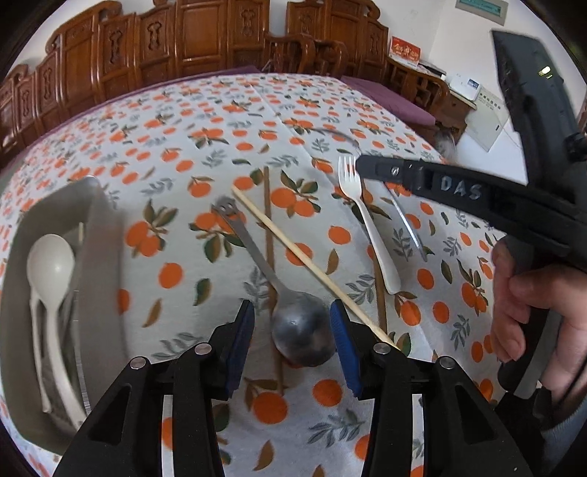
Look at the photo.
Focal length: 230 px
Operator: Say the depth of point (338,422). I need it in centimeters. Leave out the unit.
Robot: 11.1
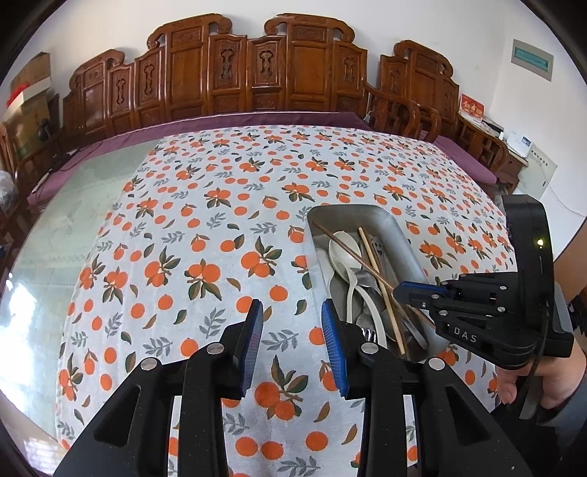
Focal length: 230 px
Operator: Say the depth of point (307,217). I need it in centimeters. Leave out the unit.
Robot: 26.4
